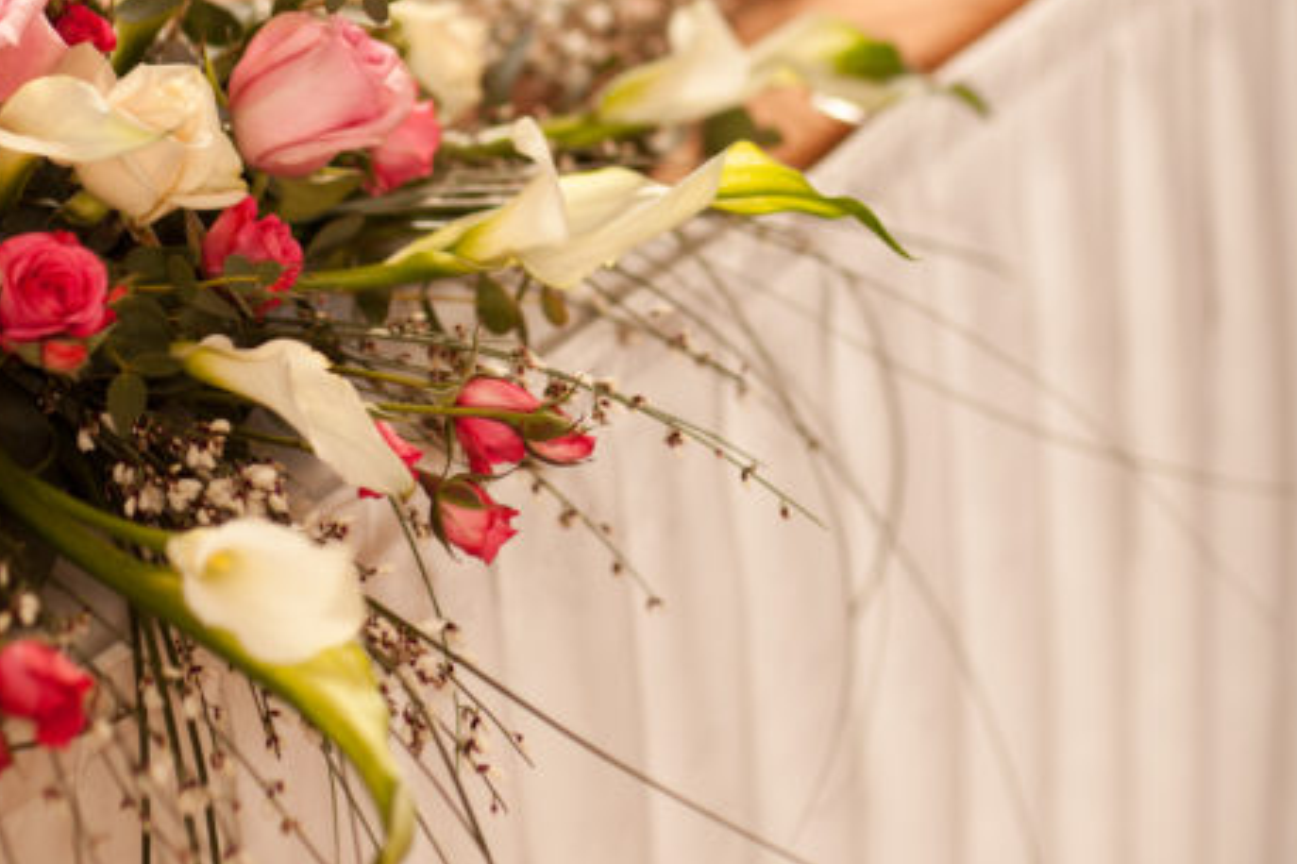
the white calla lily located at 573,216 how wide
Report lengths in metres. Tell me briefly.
Somewhere near 0.045 m.
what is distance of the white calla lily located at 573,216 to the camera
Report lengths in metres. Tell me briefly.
1.058 m, roughly.
